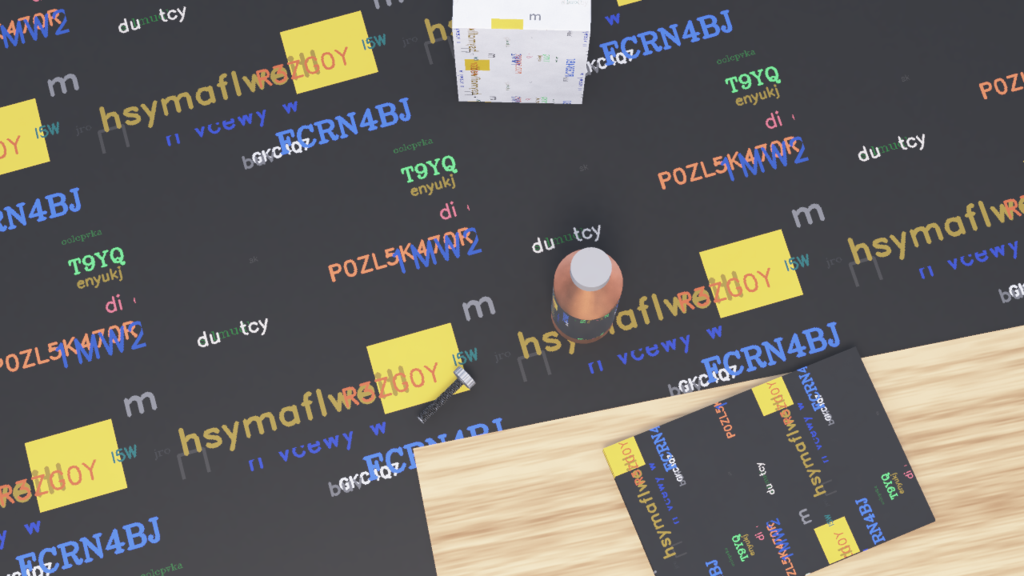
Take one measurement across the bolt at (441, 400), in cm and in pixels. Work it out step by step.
Real size ~ 5.3 cm
Edges: (421, 421), (467, 374)
Size in pixels = sqrt((467 - 421)**2 + (421 - 374)**2) = 66 px
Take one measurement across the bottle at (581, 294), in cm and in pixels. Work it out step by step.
Real size ~ 5.0 cm
Edges: (553, 290), (619, 300)
Size in pixels = sqrt((619 - 553)**2 + (300 - 290)**2) = 67 px
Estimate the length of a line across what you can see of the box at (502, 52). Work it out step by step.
Real size ~ 10.3 cm
Edges: (454, 52), (587, 52)
Size in pixels = 587 - 454 = 133 px
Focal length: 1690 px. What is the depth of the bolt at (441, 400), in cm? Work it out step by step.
Distance from the camera = focal length * real size / size in pixels = 1690 * 5.3 / 66 = 135.7 cm
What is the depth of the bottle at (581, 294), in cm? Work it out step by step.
Distance from the camera = focal length * real size / size in pixels = 1690 * 5.0 / 67 = 126.1 cm
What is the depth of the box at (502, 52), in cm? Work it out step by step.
Distance from the camera = focal length * real size / size in pixels = 1690 * 10.3 / 133 = 130.9 cm
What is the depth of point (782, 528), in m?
1.321
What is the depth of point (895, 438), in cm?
133.7
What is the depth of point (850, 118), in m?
1.412
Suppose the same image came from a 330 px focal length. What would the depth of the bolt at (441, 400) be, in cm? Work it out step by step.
Distance from the camera = focal length * real size / size in pixels = 330 * 5.3 / 66 = 26.5 cm
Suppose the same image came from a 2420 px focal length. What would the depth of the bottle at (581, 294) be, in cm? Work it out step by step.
Distance from the camera = focal length * real size / size in pixels = 2420 * 5.0 / 67 = 180.6 cm
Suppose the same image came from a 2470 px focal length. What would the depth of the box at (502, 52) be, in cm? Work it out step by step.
Distance from the camera = focal length * real size / size in pixels = 2470 * 10.3 / 133 = 191.3 cm
